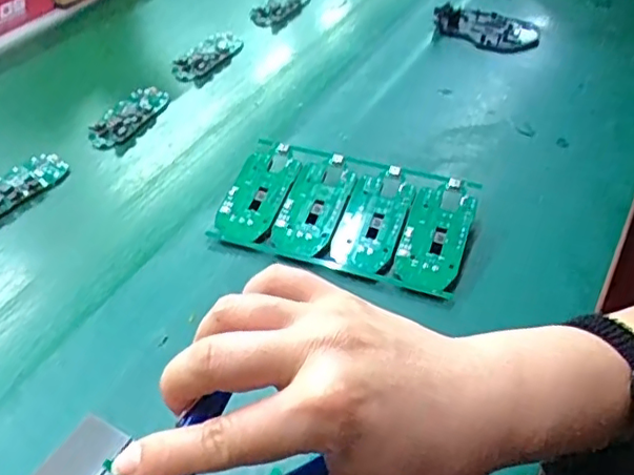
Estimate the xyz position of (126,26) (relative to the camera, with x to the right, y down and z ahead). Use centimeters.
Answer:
(-23.7, -26.2, 77.0)

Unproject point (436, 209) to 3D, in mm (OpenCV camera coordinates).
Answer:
(92, -21, 481)

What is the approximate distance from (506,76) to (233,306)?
1.634 ft

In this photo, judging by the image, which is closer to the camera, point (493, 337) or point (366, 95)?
point (493, 337)

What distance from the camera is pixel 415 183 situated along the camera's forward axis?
1.622 feet

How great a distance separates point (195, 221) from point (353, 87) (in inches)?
9.25

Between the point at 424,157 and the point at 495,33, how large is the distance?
0.216 m

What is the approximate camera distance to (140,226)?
1.664 ft

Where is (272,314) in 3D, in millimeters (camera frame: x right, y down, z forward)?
(-17, 29, 232)

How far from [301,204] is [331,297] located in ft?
0.805

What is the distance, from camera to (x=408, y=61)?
66.9 cm

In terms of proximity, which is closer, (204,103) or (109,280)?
(109,280)

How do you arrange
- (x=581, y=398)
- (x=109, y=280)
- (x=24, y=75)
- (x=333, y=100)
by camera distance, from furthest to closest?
(x=24, y=75)
(x=333, y=100)
(x=109, y=280)
(x=581, y=398)

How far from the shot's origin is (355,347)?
220 mm

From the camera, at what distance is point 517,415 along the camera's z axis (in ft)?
0.754

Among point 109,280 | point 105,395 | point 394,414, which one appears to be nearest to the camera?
point 394,414

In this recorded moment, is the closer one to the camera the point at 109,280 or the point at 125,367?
the point at 125,367

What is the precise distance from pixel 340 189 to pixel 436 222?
0.080 meters

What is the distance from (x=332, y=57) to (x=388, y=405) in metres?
0.546

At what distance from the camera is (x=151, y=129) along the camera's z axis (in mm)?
595

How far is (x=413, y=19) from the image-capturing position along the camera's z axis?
695 millimetres

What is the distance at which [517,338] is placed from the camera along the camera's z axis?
0.274m

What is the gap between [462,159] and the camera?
55.1 centimetres
